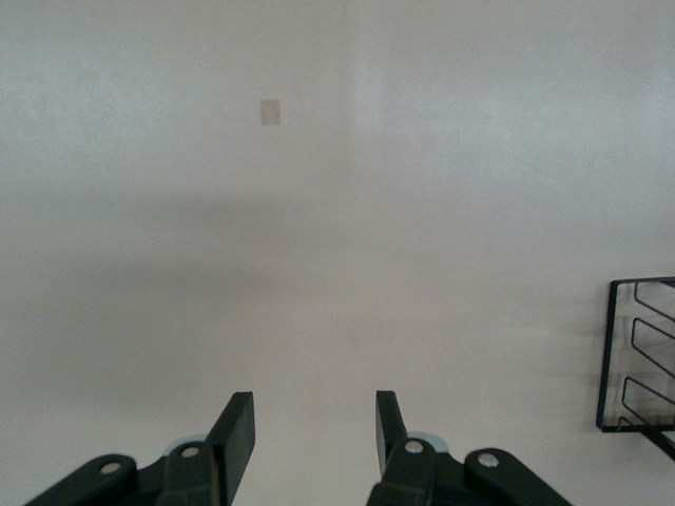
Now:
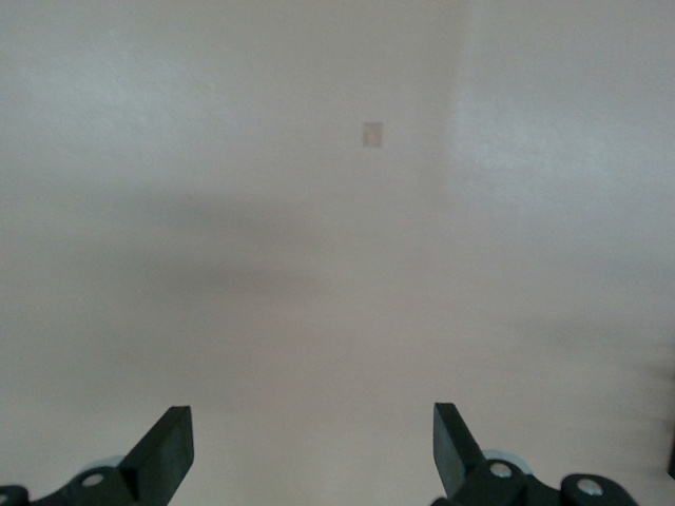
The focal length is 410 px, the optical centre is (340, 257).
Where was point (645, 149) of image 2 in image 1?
[543, 107]
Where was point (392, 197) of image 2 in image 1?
[298, 175]
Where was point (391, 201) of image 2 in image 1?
[297, 179]
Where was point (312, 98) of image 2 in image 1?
[206, 79]
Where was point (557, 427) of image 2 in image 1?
[487, 391]
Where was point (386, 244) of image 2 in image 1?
[297, 222]
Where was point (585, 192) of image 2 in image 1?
[489, 155]
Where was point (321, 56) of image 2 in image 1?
[209, 35]
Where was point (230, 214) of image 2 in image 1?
[138, 205]
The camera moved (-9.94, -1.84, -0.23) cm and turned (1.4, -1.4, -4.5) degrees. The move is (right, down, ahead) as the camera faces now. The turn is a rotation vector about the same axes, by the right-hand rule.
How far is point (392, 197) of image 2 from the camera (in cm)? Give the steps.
Same point in image 1: (298, 175)
Lens distortion: small
Corrected for the turn = (298, 175) rotated by (-1.4, 1.4, 4.5) degrees = (314, 183)
Shift in x = 314 - 392 = -78 px
Pixels from centre = 314 - 340 = -26 px
Depth = (focal length · move right - pixels from centre · move ahead) / shift = (410 · (-9.94) - (-26) · (-0.23)) / (-78) = (-4075.4 - 5.98) / (-78) = -4081.38 / (-78) = 52.3 cm
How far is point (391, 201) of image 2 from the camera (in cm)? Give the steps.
Same point in image 1: (297, 179)
Lens distortion: small
Corrected for the turn = (297, 179) rotated by (-1.4, 1.4, 4.5) degrees = (313, 187)
Shift in x = 313 - 391 = -78 px
Pixels from centre = 313 - 340 = -27 px
Depth = (focal length · move right - pixels from centre · move ahead) / shift = (410 · (-9.94) - (-27) · (-0.23)) / (-78) = (-4075.4 - 6.21) / (-78) = -4081.61 / (-78) = 52.3 cm
